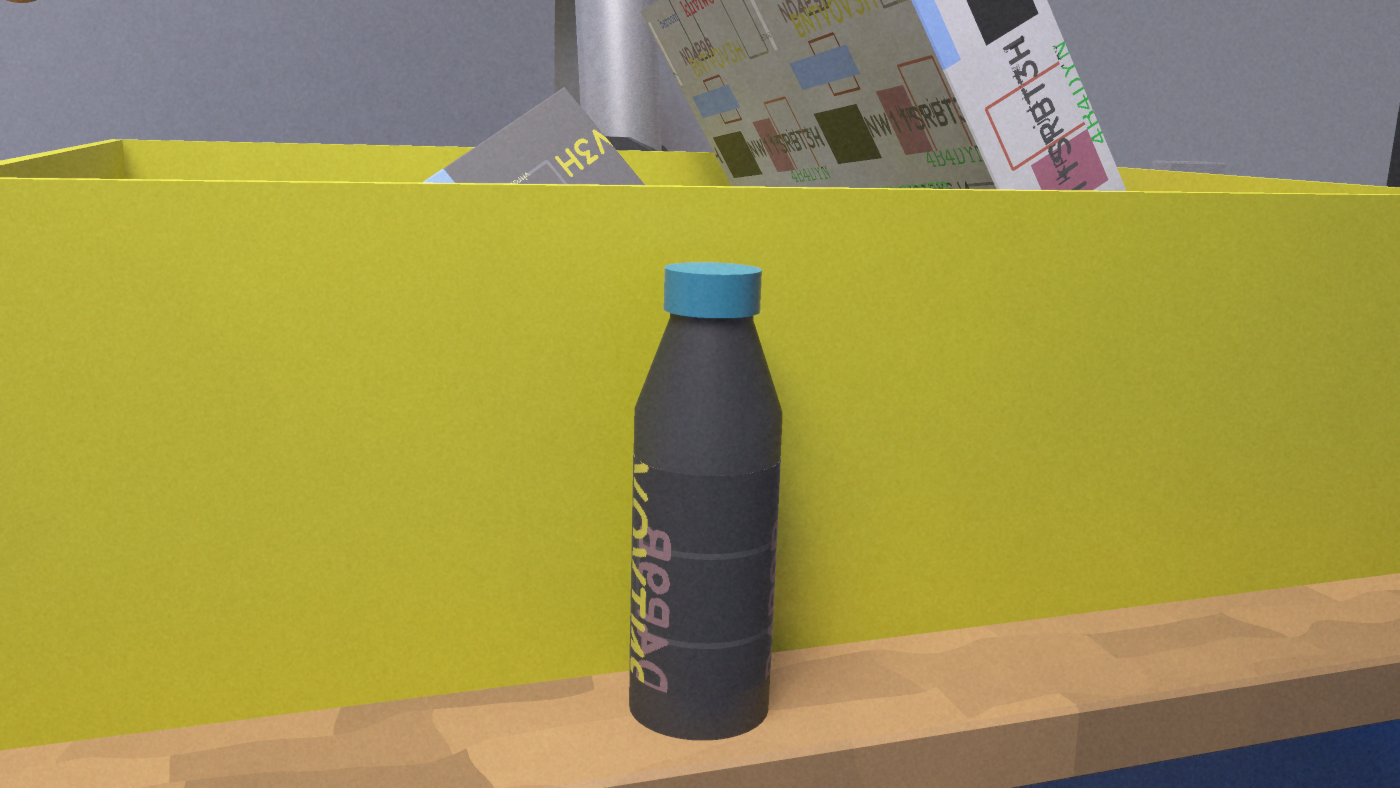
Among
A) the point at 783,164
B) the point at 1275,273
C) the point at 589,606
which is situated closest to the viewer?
the point at 589,606

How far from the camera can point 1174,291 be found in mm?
459

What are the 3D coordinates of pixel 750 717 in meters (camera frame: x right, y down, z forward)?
(0.016, 0.104, 0.378)

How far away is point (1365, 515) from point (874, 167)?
0.269 meters

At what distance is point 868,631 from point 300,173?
0.463 meters

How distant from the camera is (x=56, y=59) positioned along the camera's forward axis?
3.244m

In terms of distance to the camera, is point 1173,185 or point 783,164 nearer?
point 783,164

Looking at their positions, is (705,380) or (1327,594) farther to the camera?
(1327,594)

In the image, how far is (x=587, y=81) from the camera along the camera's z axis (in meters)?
0.875

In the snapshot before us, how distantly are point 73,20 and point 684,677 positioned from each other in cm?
357.4

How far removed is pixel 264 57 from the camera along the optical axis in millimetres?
3934

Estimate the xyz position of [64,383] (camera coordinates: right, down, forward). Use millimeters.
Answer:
(-182, -3, 337)

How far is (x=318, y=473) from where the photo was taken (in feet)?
1.203

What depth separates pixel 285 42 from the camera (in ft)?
13.162

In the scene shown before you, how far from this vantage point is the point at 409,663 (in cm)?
39.0

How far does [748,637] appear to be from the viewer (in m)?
0.370

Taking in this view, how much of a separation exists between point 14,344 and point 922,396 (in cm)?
29.3

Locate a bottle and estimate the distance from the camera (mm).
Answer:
(705, 512), 355 mm
